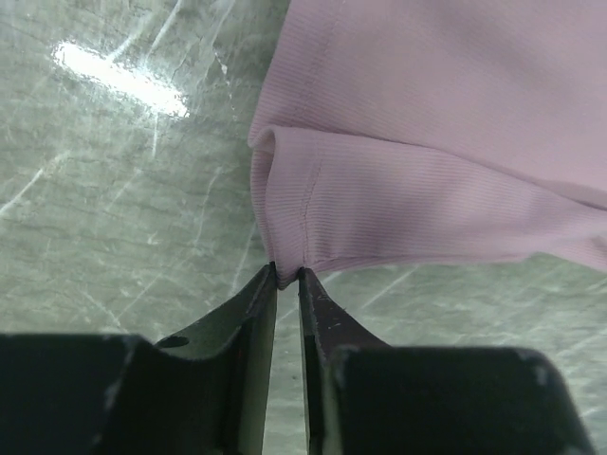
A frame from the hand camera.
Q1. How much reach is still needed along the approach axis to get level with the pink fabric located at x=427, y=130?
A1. 1.9 inches ahead.

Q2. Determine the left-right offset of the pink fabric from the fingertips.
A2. Best guess: 2.2 inches right.

